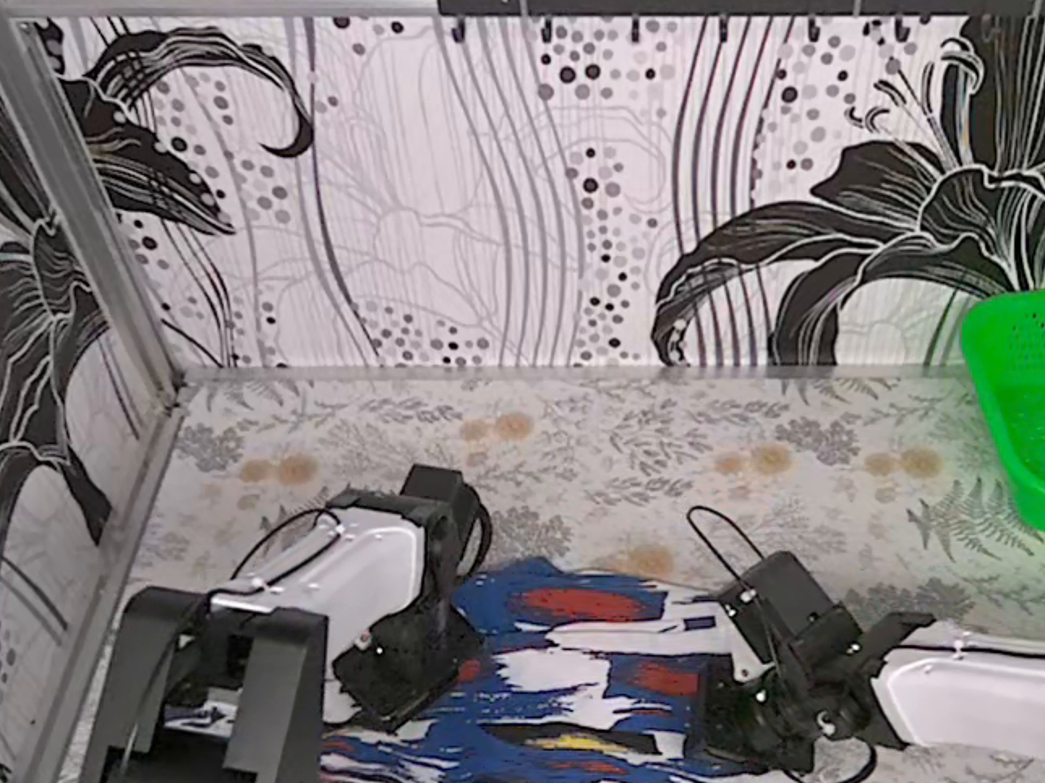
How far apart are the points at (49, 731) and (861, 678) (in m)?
0.74
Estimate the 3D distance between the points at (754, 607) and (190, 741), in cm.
37.4
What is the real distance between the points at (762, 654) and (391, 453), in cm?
51.8
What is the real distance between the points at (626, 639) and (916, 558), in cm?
28.5
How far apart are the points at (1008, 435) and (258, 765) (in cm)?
74.3
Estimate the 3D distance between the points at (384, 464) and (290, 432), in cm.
11.3
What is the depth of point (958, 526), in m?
1.11
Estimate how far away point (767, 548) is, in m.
1.10
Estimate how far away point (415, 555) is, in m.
0.73
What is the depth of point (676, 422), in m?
1.20
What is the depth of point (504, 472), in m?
1.16
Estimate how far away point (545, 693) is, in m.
0.97
